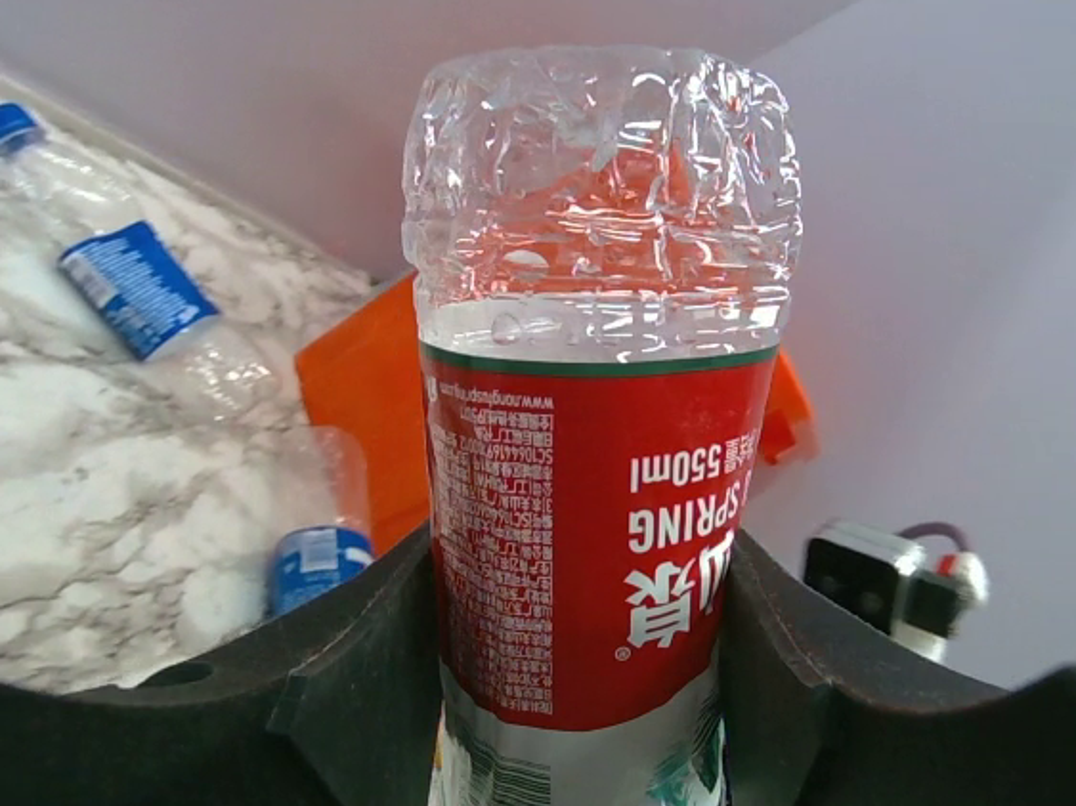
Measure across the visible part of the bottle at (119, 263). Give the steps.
Physical span ~ 6.0 cm
Edge pixels: (84, 295), (154, 233)
Span in the image = sqrt((154 - 84)**2 + (295 - 233)**2) = 94 px
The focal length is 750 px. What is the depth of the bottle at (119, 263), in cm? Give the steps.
Depth = focal length * physical span / span in the image = 750 * 6.0 / 94 = 47.9 cm
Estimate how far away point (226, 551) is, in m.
0.490
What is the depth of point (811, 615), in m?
0.094
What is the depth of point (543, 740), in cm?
10.8
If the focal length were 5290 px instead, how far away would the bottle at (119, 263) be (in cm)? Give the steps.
Depth = focal length * physical span / span in the image = 5290 * 6.0 / 94 = 337.7 cm
